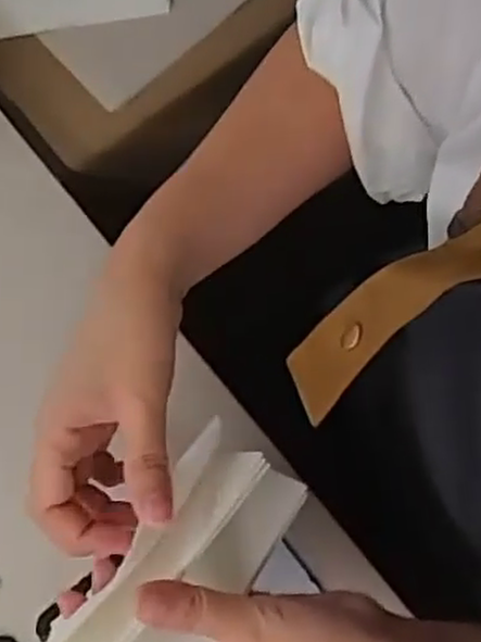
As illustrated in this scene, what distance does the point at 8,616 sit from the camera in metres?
0.47

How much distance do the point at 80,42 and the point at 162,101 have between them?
7.7 centimetres

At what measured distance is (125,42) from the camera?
0.57m

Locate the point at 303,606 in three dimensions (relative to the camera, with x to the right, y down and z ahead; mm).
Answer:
(27, 124, 349)

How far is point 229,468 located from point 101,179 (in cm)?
25.8

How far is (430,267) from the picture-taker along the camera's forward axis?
0.28 meters

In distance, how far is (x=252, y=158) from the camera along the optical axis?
1.350 ft

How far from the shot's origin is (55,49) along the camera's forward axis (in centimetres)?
56.6

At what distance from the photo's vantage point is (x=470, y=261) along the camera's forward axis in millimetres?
278

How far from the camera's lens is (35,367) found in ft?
1.60

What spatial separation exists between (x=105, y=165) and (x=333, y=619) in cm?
34.4

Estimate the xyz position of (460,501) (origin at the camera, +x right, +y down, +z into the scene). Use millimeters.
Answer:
(102, 83, 372)

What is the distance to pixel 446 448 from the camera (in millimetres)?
365

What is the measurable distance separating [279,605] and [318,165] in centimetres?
23.6

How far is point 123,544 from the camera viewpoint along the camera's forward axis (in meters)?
0.38

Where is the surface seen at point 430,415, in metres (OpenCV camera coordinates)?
(0.087, 0.043, 0.366)
